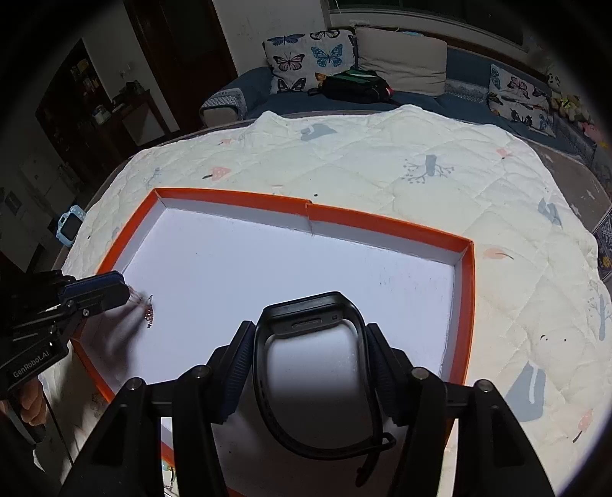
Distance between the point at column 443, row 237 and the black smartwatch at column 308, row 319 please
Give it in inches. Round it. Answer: 4 in
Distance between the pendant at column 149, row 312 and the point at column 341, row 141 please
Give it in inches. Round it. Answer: 11 in
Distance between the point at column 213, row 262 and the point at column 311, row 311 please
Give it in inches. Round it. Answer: 4 in
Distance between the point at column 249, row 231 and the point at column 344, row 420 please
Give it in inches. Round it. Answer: 6 in
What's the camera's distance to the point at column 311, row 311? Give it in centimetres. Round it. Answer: 12 cm
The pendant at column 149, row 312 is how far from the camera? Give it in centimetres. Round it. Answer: 17 cm
